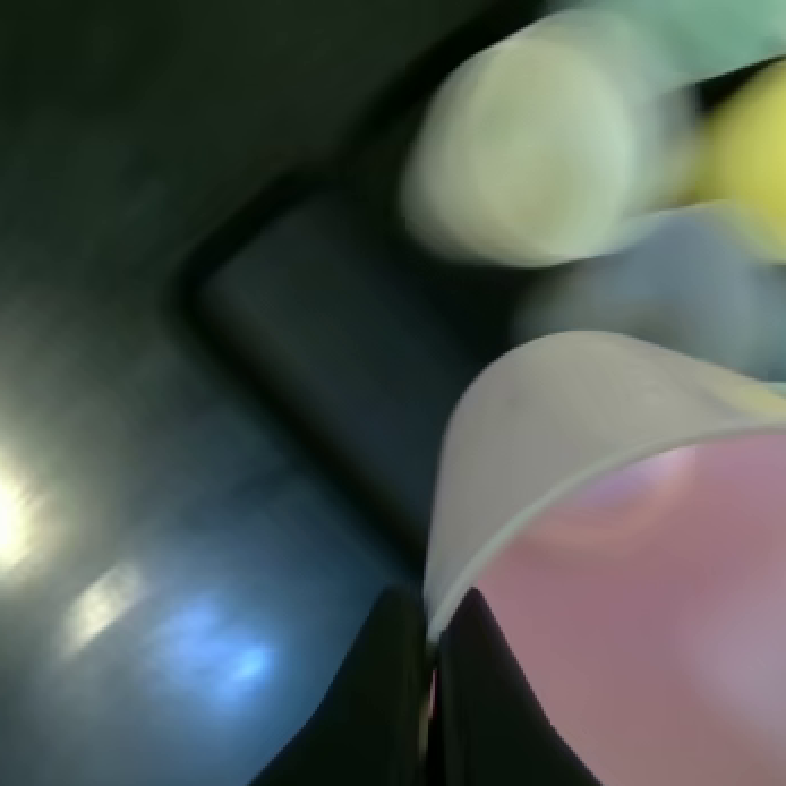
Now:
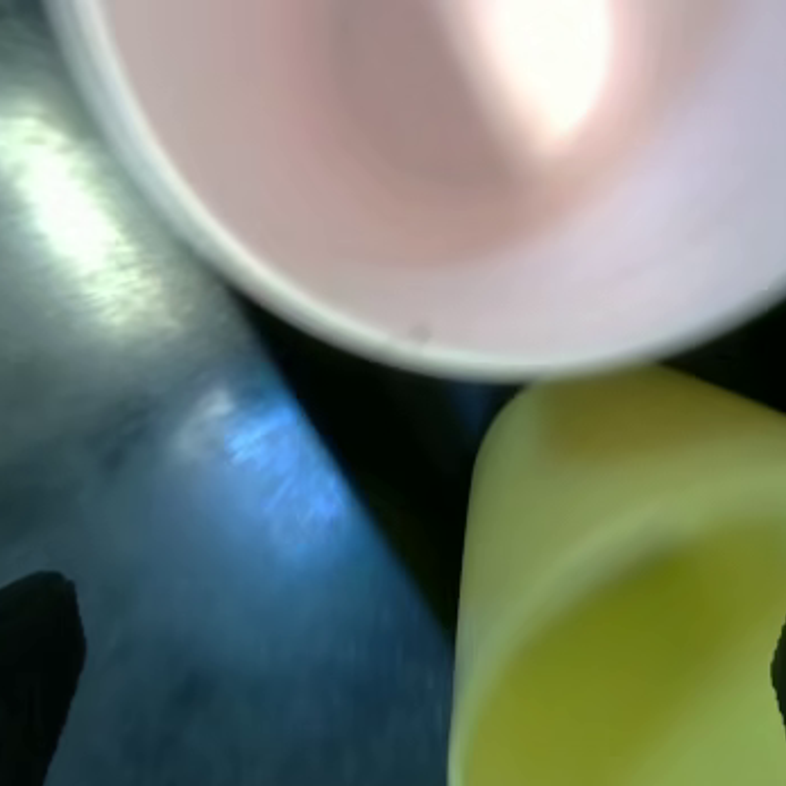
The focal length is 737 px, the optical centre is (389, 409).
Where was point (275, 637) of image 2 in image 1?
[276, 628]
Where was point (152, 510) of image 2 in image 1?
[193, 569]
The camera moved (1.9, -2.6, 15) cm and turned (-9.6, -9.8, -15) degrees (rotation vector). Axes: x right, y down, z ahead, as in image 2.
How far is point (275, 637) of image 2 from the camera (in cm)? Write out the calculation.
Same point in image 1: (276, 628)
Lens distortion: small
With the camera's turn undone = (276, 628) rotated by (9.6, 9.8, 15) degrees = (369, 479)
Disparity in y = 479 - 637 = -158 px
Pixels from centre = 479 - 409 = 70 px
Depth = (focal length × move down - pixels from centre × move ahead) / disparity = (737 × (-2.6) - 70 × 15) / (-158) = (-1916.2 - 1050) / (-158) = -2966.2 / (-158) = 18.8 cm
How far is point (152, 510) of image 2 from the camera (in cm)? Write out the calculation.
Same point in image 1: (193, 569)
Lens distortion: small
With the camera's turn undone = (193, 569) rotated by (9.6, 9.8, 15) degrees = (307, 404)
Disparity in x = 307 - 152 = 155 px
Pixels from centre = 307 - 389 = -82 px
Depth = (focal length × move right - pixels from centre × move ahead) / disparity = (737 × 1.9 - (-82) × 15) / 155 = (1400.3 - (-1230)) / 155 = 2630.3 / 155 = 17.0 cm
